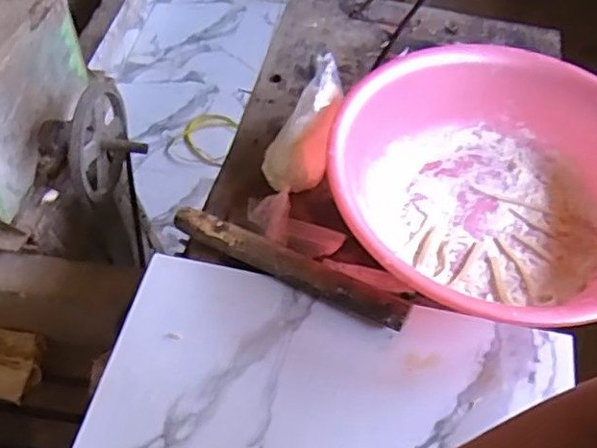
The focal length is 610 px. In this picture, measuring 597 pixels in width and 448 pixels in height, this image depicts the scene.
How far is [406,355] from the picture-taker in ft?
2.236

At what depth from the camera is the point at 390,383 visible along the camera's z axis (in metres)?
0.666

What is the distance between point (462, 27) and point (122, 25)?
1445 mm

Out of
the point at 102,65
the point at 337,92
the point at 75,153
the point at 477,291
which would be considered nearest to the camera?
the point at 477,291

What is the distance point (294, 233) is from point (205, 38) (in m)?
1.780

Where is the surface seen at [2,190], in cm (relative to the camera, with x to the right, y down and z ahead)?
(-45.3, -5.1, 95.0)

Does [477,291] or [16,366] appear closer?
[477,291]

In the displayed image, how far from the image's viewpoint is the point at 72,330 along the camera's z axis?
40.49 inches

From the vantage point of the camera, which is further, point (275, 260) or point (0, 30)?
point (0, 30)

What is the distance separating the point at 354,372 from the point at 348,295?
0.275ft

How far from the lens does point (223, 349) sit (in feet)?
2.239

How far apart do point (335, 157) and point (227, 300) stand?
211 millimetres

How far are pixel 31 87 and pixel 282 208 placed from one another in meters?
0.496

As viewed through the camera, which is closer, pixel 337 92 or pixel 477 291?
pixel 477 291

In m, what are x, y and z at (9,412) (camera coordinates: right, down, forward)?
(-0.471, 0.308, 1.014)

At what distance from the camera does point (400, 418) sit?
64.3 cm

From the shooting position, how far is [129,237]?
1.323 metres

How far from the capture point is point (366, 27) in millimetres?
1069

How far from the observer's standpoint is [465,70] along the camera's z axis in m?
0.855

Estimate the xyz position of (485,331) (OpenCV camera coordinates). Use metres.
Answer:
(0.212, 0.121, 0.693)

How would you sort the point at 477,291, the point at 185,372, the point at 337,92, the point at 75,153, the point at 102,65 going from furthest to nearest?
the point at 102,65, the point at 75,153, the point at 337,92, the point at 477,291, the point at 185,372

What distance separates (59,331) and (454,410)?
2.283ft

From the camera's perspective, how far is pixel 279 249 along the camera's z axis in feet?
2.394
